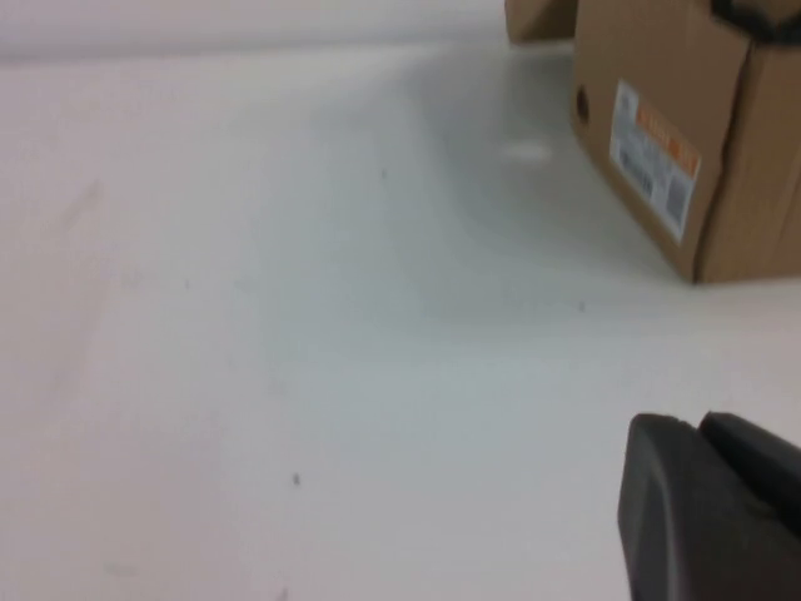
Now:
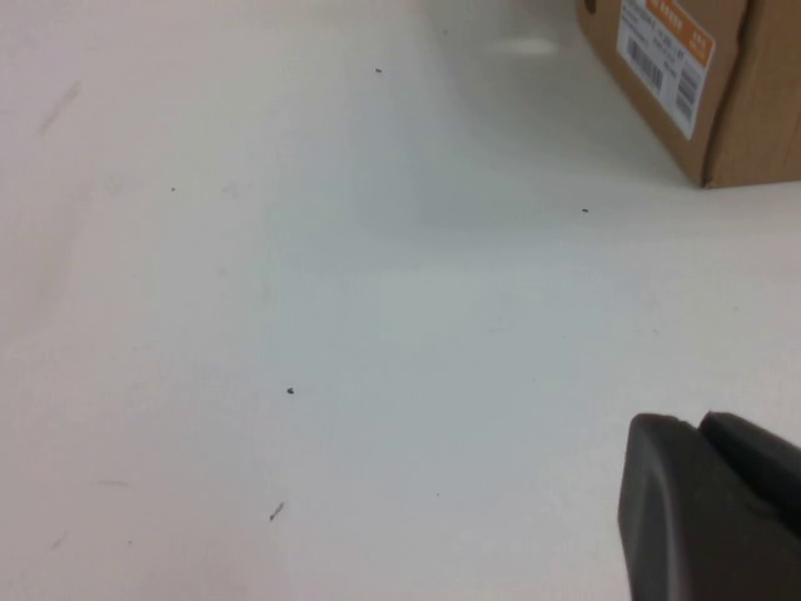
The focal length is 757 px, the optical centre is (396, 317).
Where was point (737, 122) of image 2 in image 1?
[725, 229]
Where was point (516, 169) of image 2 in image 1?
[515, 269]
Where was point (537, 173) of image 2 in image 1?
[536, 273]
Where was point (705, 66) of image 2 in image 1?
[692, 178]
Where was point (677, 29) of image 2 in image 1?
[666, 143]
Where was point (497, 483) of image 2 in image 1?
[502, 583]
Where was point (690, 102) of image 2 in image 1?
[679, 208]
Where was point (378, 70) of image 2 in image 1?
[383, 173]
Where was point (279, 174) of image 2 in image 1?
[290, 272]
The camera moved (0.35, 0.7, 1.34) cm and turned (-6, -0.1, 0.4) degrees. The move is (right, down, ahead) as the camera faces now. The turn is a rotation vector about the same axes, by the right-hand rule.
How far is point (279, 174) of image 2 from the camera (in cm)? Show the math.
Match in image 1: (290, 272)
Lens distortion: small
With the camera's turn undone = (290, 272) rotated by (6, 0.1, -0.4) degrees = (290, 192)
Parallax in y = 192 - 174 = 18 px
Pixels from centre = 192 - 317 = -125 px
Depth = (focal length × move down - pixels from centre × move ahead) / parallax = (757 × 0.7 - (-125) × 1.34) / 18 = (529.9 - (-167.5)) / 18 = 697.4 / 18 = 38.7 cm
